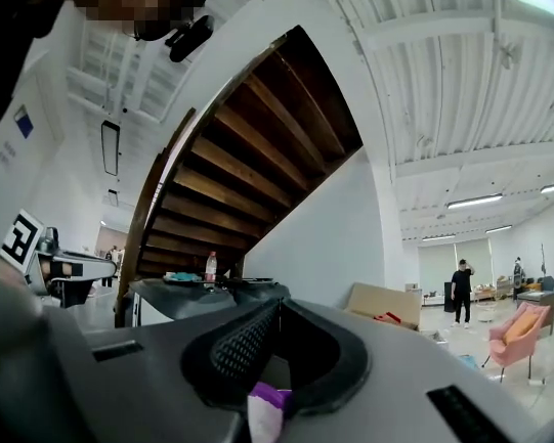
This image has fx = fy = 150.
**Distance, point [257, 88] to point [400, 103]? [m] Roughly is fine. Format: JSON**
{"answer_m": 1.2}

**Where along the depth axis is point [198, 180], counting from the camera? [m] Roughly is fine. Format: JSON**
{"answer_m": 1.1}

**Which has the larger distance to the camera, point [257, 88] or point [374, 218]? Format: JSON**
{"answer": "point [374, 218]"}

**Give me the direct distance from point [374, 218] to point [171, 157]. [m] Roughly is fine. Format: JSON**
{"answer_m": 1.9}

**Say the depth of point [171, 157]. [m] Roughly is fine. Format: JSON**
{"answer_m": 1.2}

**Checking: how far is point [356, 231] from point [224, 203]? [m] Roughly is fine. Format: JSON**
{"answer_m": 1.2}

**Estimate how far from the lens point [224, 203] is. [m] Roughly is fine. Format: JSON**
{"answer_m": 1.3}

